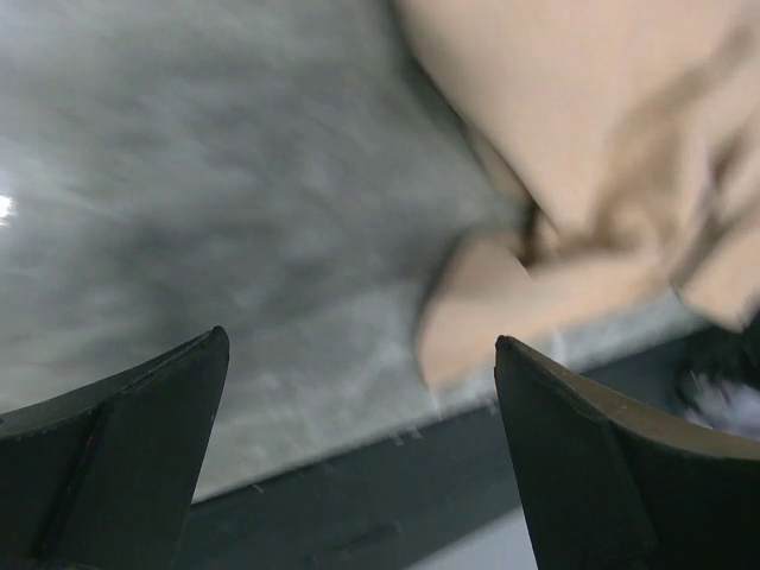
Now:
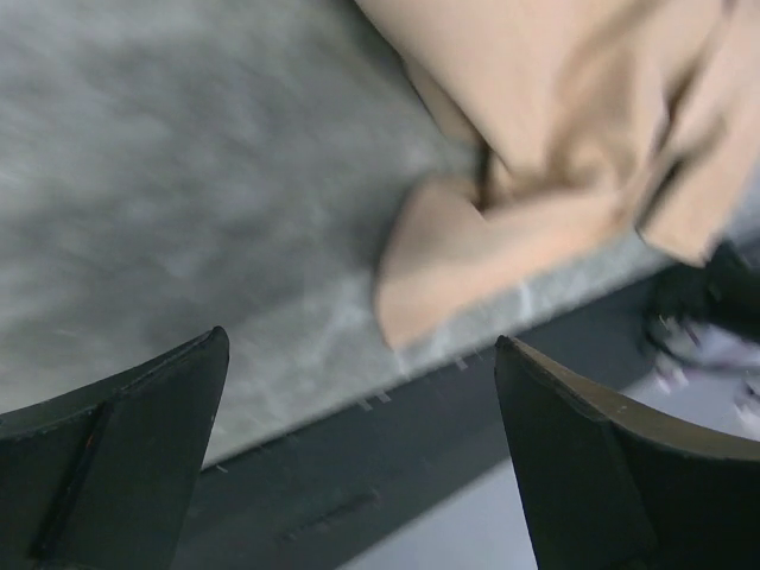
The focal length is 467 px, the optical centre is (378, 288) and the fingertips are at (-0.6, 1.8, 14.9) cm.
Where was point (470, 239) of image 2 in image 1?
[512, 288]
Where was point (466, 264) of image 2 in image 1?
[505, 311]
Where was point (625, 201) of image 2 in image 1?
[664, 262]
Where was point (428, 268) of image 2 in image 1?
[468, 313]
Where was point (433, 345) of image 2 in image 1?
[467, 386]
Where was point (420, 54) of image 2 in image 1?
[477, 115]
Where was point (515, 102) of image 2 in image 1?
[567, 169]
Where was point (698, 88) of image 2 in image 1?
[744, 163]
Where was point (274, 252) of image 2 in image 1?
[331, 291]
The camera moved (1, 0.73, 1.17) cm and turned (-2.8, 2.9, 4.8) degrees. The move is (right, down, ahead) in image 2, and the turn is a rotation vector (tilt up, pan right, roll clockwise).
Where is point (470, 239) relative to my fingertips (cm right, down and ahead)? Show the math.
Same point in image 1: (512, 288)
Lens distortion: small
With the camera's turn undone = (512, 288) rotated by (2.8, -2.9, -4.8) degrees = (486, 255)
Disparity in x = 486 - 470 = 16 px
Pixels from centre = 486 - 378 = 108 px
Depth = (focal length × move right - pixels from centre × move ahead) / disparity = (467 × 1 - 108 × 1.17) / 16 = (467 - 126.36) / 16 = 340.64 / 16 = 21.3 cm
Right of the camera = (x - centre x) × depth / focal length = (470 - 378) × 21.3 / 467 = 4.2 cm
Down from the camera = (y - centre y) × depth / focal length = (239 - 288) × 21.3 / 467 = -2.2 cm
From the fingertips = (right, down, depth) - fingertips = (4.2, -2.2, 21.3) - (-0.6, 1.8, 14.9) = (4.8, -4.0, 6.4) cm
Between the fingers? no
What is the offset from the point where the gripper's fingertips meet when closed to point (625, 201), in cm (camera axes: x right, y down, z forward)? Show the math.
Same point in image 1: (664, 262)
Lens distortion: small
With the camera's turn undone = (664, 262) rotated by (2.8, -2.9, -4.8) degrees = (630, 218)
Disparity in y = 218 - 201 = 17 px
Pixels from centre = 218 - 288 = -70 px
Depth = (focal length × move down - pixels from centre × move ahead) / disparity = (467 × 0.73 - (-70) × 1.17) / 17 = (340.91 - (-81.9)) / 17 = 422.81 / 17 = 24.9 cm
Right of the camera = (x - centre x) × depth / focal length = (625 - 378) × 24.9 / 467 = 13.2 cm
Down from the camera = (y - centre y) × depth / focal length = (201 - 288) × 24.9 / 467 = -4.6 cm
From the fingertips = (right, down, depth) - fingertips = (13.2, -4.6, 24.9) - (-0.6, 1.8, 14.9) = (13.8, -6.4, 10.0) cm
Between the fingers? no
